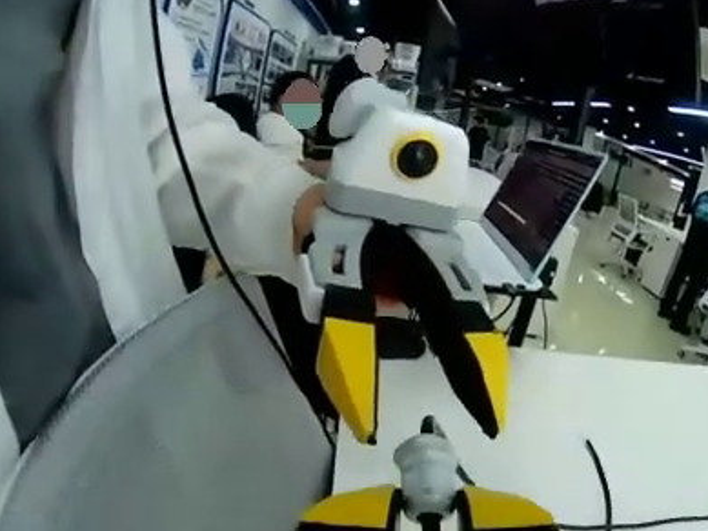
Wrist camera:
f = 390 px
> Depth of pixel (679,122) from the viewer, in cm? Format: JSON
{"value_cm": 393.4}
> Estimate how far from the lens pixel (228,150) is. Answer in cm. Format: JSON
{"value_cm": 31.8}
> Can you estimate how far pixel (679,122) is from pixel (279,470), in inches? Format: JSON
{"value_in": 256.0}
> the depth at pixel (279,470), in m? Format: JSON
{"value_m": 0.316}
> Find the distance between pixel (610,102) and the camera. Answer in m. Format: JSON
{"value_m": 4.447}
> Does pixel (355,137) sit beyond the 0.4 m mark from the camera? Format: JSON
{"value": false}
